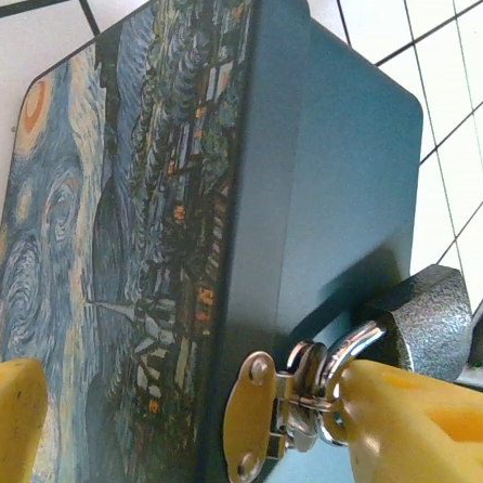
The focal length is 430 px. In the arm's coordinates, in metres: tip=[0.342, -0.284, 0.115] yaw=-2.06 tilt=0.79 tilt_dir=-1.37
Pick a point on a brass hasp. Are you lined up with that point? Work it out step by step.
Brass hasp: at (249, 413)
Going straight down, the gripper lands at: (188, 381)
Error right in the image ≈ -0.003 m
Error up in the image ≈ 0.001 m
Image right, in the arm's axes = (cos(yaw), sin(yaw)) = (cos(-2.06), sin(-2.06)) = (-0.470, -0.883)
Image up, in the arm's axes = (-sin(yaw), cos(yaw)) = (0.883, -0.470)
Move = error right × image right + error up × image up = -0.003 × (-0.470, -0.883) + 0.001 × (0.883, -0.470) = (0.002, 0.002) m
Goal = tip + move = (0.342, -0.284) + (0.002, 0.002) = (0.344, -0.282) m
Distance to move = √(0.002² + 0.002²) = 0.003 m
Lined up (within 0.02 m)? 0.003 < 0.02, so yes
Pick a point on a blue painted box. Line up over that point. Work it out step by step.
Blue painted box: at (162, 212)
Going straight down, the gripper lands at: (188, 381)
Error right in the image ≈ -0.007 m
Error up in the image ≈ 0.037 m
Image right, in the arm's axes = (cos(yaw), sin(yaw)) = (cos(-2.06), sin(-2.06)) = (-0.470, -0.883)
Image up, in the arm's axes = (-sin(yaw), cos(yaw)) = (0.883, -0.470)
Move = error right × image right + error up × image up = -0.007 × (-0.470, -0.883) + 0.037 × (0.883, -0.470) = (0.036, -0.011) m
Goal = tip + move = (0.342, -0.284) + (0.036, -0.011) = (0.378, -0.295) m
Distance to move = √(0.036² + (-0.011)²) = 0.038 m
Lined up to begin with (within 0.02 m)? 0.038 ≥ 0.02, so no
